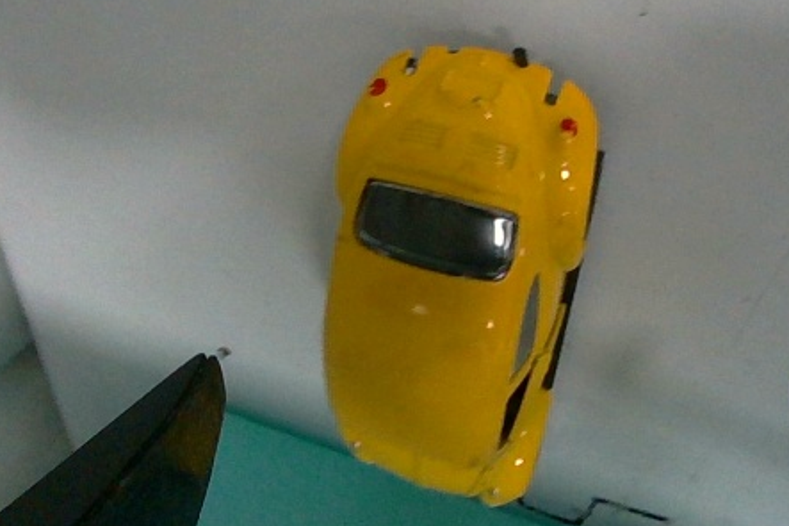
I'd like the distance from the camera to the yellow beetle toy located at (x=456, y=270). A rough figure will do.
Approximately 4 in.
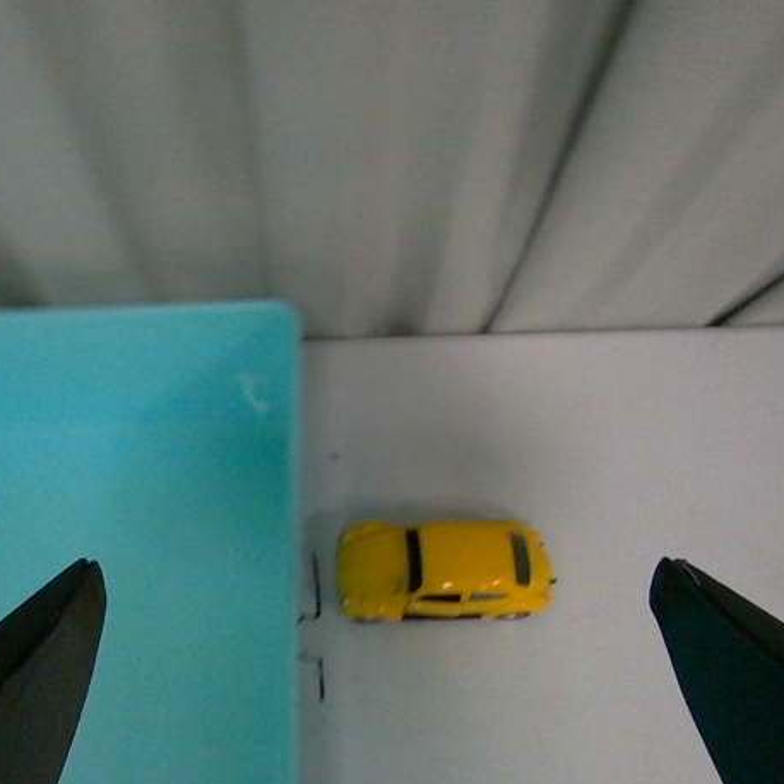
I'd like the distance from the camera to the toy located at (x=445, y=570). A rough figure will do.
Approximately 12 in.
